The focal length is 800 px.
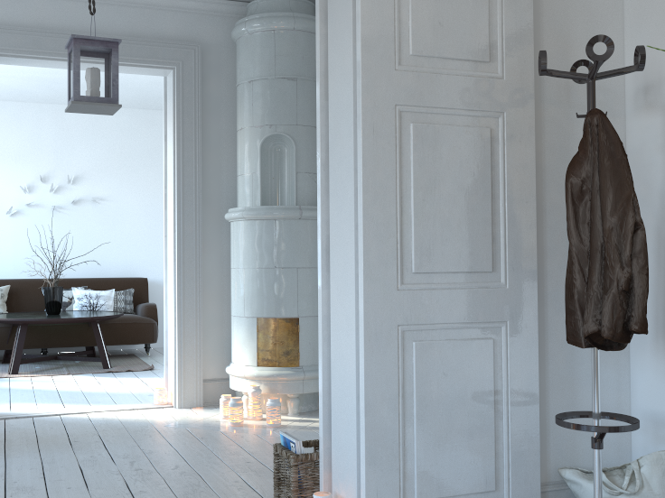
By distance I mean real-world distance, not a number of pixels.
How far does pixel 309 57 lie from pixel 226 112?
0.75 meters

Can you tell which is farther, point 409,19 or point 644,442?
point 644,442

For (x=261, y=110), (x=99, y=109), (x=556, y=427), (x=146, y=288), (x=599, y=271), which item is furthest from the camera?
(x=146, y=288)

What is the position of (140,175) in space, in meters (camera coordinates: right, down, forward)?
(-2.25, -0.86, 9.30)

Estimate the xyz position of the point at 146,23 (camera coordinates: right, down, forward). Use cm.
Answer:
(-127, -154, 541)

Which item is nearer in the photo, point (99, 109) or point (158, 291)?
point (99, 109)

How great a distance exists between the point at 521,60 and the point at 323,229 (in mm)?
907

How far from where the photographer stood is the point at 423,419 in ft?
8.63

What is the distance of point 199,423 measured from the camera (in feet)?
16.0

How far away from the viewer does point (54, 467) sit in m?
3.81

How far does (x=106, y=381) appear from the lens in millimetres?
6672

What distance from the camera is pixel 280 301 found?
5.09 metres

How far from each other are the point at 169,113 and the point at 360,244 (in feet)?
11.1

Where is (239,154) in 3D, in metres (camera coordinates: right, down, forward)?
(-0.62, -0.63, 5.33)

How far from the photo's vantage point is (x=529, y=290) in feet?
9.18

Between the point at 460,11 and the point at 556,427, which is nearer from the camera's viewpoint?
the point at 460,11

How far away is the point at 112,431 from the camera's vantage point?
463 cm

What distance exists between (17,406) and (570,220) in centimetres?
433

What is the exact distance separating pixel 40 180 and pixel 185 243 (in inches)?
165

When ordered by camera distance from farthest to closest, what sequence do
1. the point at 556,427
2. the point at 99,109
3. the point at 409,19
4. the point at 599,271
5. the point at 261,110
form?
the point at 261,110
the point at 99,109
the point at 556,427
the point at 409,19
the point at 599,271

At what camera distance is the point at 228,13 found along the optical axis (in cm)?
561

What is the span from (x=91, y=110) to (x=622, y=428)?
268cm

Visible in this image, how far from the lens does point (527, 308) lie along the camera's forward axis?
2.79 meters
